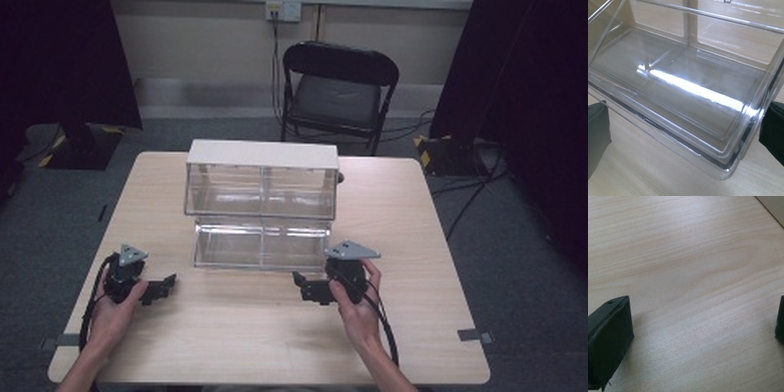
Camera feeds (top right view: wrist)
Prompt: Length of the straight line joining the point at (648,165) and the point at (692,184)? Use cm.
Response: 4.4

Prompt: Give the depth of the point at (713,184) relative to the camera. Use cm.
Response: 15.9

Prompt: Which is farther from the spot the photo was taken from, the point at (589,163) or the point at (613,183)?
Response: point at (613,183)

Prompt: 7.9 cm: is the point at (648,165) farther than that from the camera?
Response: yes

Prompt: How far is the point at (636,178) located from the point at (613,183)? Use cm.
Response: 2.3

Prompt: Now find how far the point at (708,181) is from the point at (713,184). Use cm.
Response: 0.5

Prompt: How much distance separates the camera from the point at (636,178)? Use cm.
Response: 16.3

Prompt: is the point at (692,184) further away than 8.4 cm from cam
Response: yes

